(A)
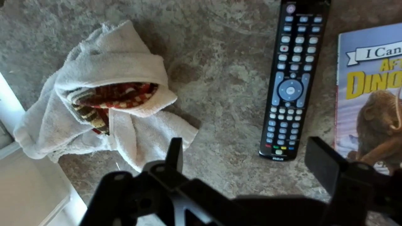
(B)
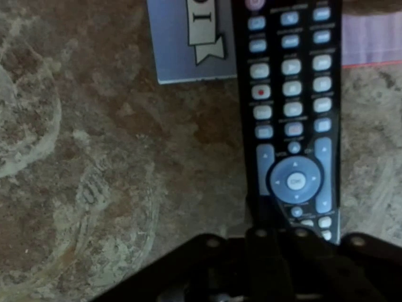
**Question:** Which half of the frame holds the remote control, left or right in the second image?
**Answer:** Right.

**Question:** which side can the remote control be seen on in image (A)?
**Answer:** Right.

